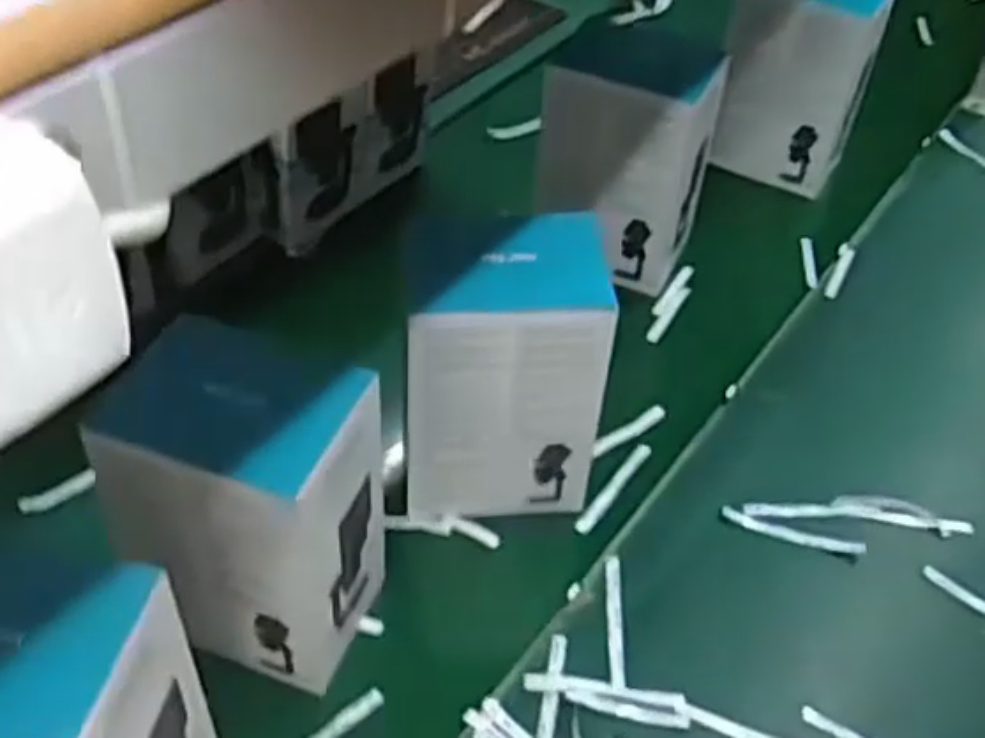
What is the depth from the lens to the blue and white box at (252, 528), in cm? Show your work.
Edges: (233, 326), (233, 662)
Actual size across the line of sight ≈ 23.4 cm
Apparent size = 662 − 326 = 336 px
Focal length ≈ 1050 px
Depth = focal length × actual size / apparent size = 1050 × 23.4 / 336 = 73.1 cm
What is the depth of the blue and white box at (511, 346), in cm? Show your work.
Edges: (511, 217), (511, 514)
Actual size across the line of sight ≈ 23.4 cm
Apparent size = 514 − 217 = 297 px
Depth = focal length × actual size / apparent size = 1050 × 23.4 / 297 = 82.7 cm
